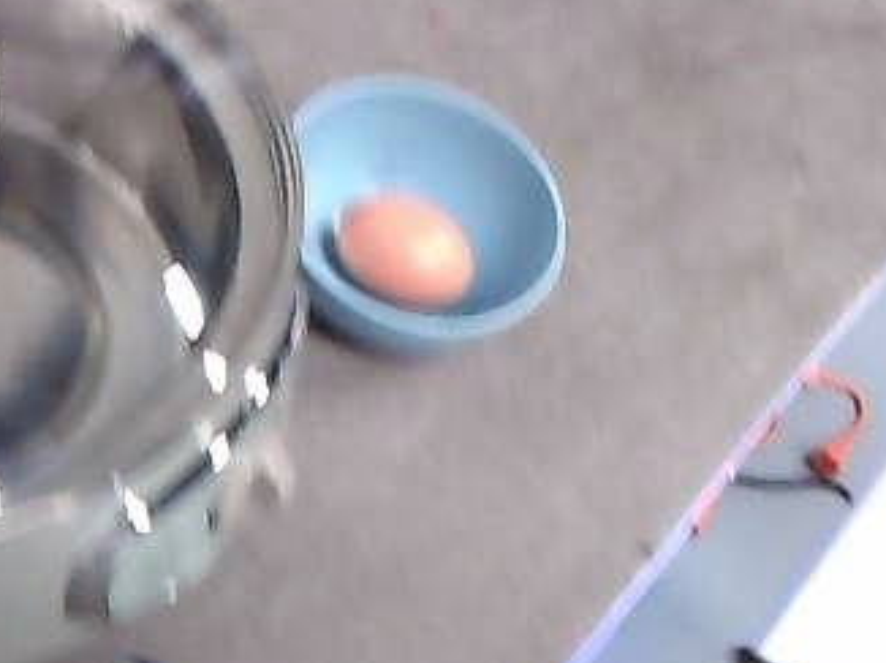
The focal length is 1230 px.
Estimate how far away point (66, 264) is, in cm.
44.1
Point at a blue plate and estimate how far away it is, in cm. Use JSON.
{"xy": [517, 196], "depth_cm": 50.6}
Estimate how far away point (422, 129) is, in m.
0.51
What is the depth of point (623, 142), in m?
0.59
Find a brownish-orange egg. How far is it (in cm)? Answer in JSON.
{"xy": [400, 245], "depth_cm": 48.9}
